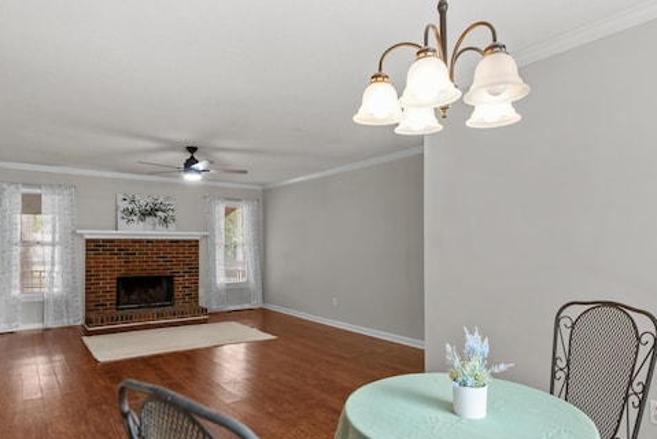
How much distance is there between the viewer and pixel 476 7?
230 centimetres

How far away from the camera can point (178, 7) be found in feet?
7.49

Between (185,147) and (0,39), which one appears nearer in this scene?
(0,39)

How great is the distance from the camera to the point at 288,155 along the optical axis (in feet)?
19.2

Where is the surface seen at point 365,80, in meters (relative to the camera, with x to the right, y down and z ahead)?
(0.27, -1.02, 3.26)

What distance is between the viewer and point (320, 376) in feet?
13.4

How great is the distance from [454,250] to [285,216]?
16.8 ft

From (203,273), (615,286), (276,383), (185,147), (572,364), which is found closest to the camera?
(572,364)

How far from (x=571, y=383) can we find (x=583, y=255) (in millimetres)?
849

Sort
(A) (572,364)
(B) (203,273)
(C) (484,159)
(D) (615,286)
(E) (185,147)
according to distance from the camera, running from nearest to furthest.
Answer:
(A) (572,364) → (D) (615,286) → (C) (484,159) → (E) (185,147) → (B) (203,273)

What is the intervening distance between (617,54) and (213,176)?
6.23 m

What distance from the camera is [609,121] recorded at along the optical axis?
2.42m

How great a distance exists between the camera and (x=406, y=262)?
543 cm

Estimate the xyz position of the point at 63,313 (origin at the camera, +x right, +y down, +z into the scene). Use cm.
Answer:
(-401, 143, 650)

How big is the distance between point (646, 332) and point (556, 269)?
2.00ft

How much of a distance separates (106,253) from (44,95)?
13.0ft

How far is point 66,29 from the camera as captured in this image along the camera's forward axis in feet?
8.17

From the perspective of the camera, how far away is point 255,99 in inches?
143

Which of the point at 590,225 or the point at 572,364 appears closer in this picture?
the point at 572,364

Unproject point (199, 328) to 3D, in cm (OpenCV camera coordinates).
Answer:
(-193, 164, 638)

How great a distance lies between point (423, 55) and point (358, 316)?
16.9 feet

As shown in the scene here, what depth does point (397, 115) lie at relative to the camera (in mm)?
1661
